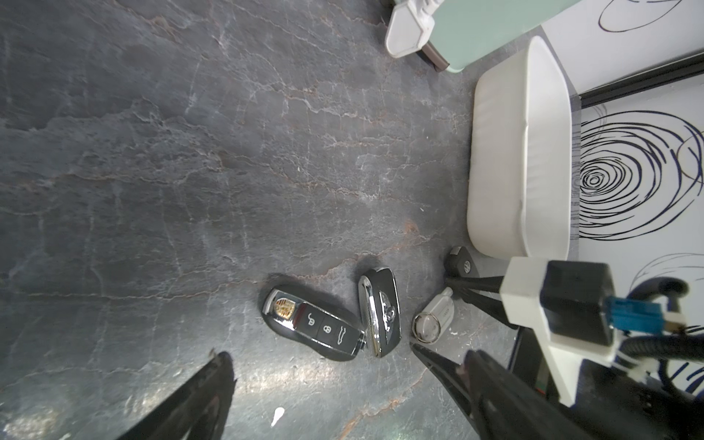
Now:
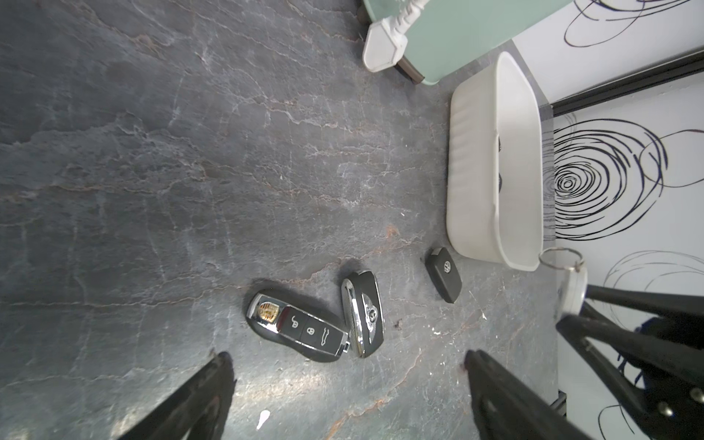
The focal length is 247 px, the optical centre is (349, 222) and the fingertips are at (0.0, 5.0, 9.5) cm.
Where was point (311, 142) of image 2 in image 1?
[329, 132]
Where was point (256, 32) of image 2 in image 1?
[275, 15]
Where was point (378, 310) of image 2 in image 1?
[395, 309]
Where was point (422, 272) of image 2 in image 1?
[440, 270]
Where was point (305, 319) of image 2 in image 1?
[321, 317]
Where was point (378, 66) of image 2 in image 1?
[401, 51]
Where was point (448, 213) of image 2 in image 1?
[469, 209]
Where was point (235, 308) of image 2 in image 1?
[251, 303]
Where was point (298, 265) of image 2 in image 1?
[314, 260]
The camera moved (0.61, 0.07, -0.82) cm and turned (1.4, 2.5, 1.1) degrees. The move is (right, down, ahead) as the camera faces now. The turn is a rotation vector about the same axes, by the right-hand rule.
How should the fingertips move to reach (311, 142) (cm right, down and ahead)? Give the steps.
Match in image 1: (329, 132)
Lens distortion: small
With the camera's turn undone = (329, 132) rotated by (-1.4, -2.5, -1.1) degrees = (317, 139)
Disparity in x = 317 − 311 = 6 px, too small to triangulate
Depth ≈ 19.6 cm
Right of the camera ≈ -3.0 cm
Down from the camera ≈ -5.9 cm
Offset = (right, down, depth) − fingertips = (-3.0, -5.9, 19.6) − (0.0, 5.0, 9.5) = (-3.0, -10.9, 10.1) cm
Between the fingers? no
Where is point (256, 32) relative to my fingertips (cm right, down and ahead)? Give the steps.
Match in image 1: (275, 15)
Lens distortion: small
With the camera's turn undone = (275, 15) rotated by (-1.4, -2.5, -1.1) degrees = (261, 24)
Disparity in y = 24 − 32 = -8 px, too small to triangulate
Depth ≈ 17.3 cm
Right of the camera ≈ -6.5 cm
Down from the camera ≈ -12.5 cm
Offset = (right, down, depth) − fingertips = (-6.5, -12.5, 17.3) − (0.0, 5.0, 9.5) = (-6.5, -17.5, 7.8) cm
Between the fingers? no
